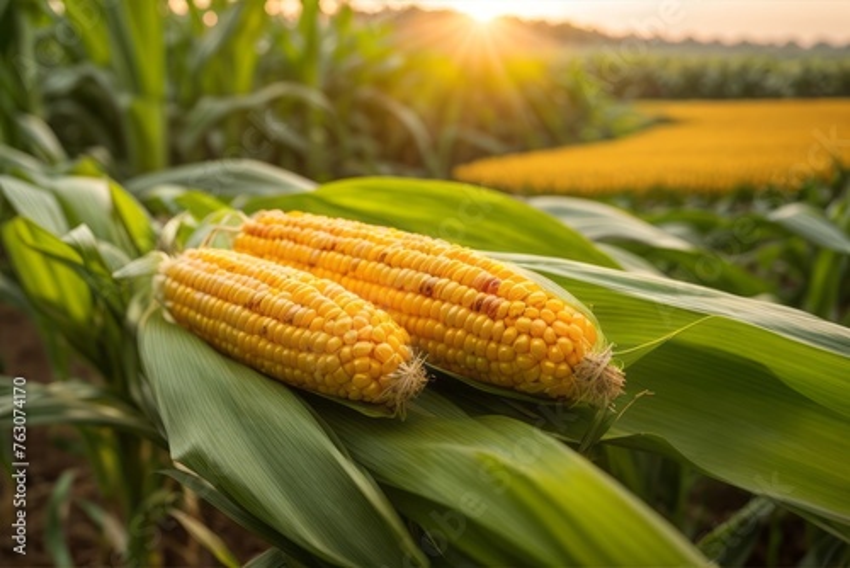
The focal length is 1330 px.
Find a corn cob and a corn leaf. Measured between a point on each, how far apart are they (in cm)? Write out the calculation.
Corn cob: pixel (447, 303), depth ≈ 57.5 cm
Corn leaf: pixel (444, 215), depth ≈ 73.2 cm
Gap across the image ≈ 4.6 cm
Depth gap = 73.2 − 57.5 = 15.7 cm
Total distance = √(gap across the image² + depth gap²) = √(4.6² + 15.7²) = 16.4 cm
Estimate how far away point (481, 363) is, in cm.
56.3
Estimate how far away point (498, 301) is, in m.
0.559
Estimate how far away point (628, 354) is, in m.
0.574
